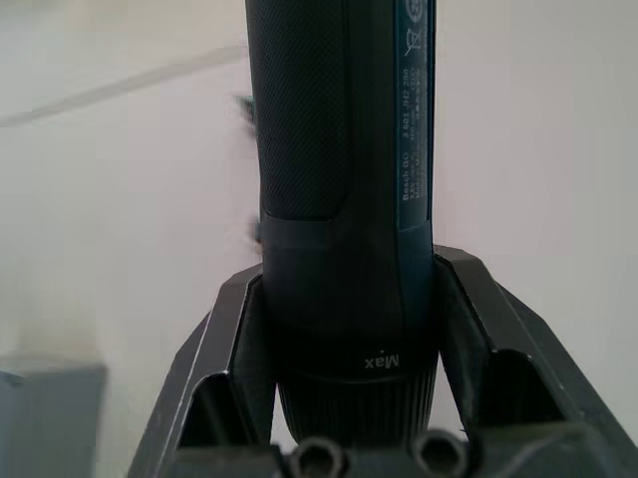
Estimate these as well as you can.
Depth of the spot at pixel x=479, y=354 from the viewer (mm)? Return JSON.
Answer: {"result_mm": 62}
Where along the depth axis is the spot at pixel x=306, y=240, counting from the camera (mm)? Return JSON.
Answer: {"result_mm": 70}
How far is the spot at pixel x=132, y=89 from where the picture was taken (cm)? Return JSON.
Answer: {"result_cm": 29.3}
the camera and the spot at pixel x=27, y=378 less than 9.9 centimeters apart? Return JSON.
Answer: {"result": false}
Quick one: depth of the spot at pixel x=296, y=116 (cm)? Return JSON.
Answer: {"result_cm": 6.5}
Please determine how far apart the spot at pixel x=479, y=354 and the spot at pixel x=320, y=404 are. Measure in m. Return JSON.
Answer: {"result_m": 0.035}
